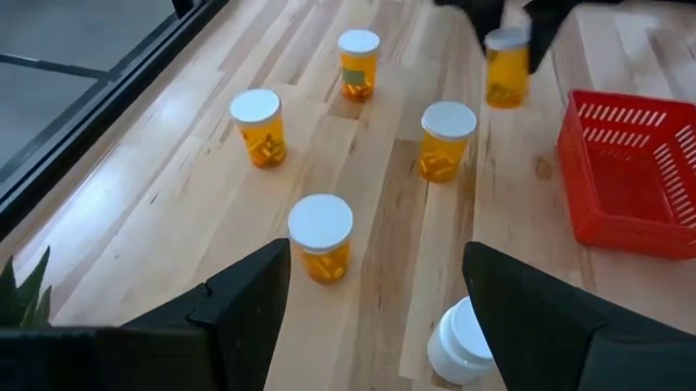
With two side-by-side cameras at this spot, which would have the bigger pixel offset between views: the white cap at column 320, row 218 or the translucent orange pill bottle at column 359, row 41?

The white cap.

A helper must lay a rope straight from the camera to one object. Which requires the longest rope, the white cap at column 320, row 218 or the translucent orange pill bottle at column 359, row 41?

The translucent orange pill bottle.

